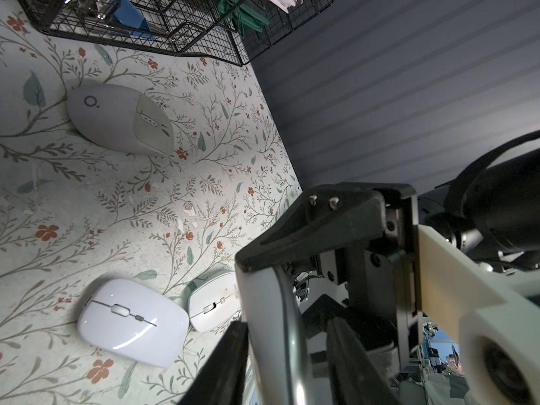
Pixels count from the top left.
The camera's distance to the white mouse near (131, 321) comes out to twenty-one centimetres.
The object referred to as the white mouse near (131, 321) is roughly ten centimetres long.
